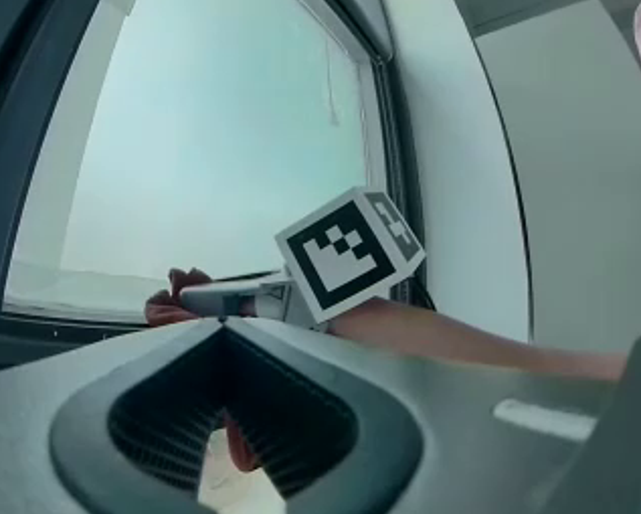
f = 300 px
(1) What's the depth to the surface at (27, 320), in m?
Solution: Close to 0.151 m.
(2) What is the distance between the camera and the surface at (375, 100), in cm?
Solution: 85.7 cm, roughly.
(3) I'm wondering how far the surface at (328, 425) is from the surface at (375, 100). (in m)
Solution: The distance is about 0.937 m.
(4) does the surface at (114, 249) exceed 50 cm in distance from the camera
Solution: No.
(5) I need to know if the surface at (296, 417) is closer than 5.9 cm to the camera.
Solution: No.
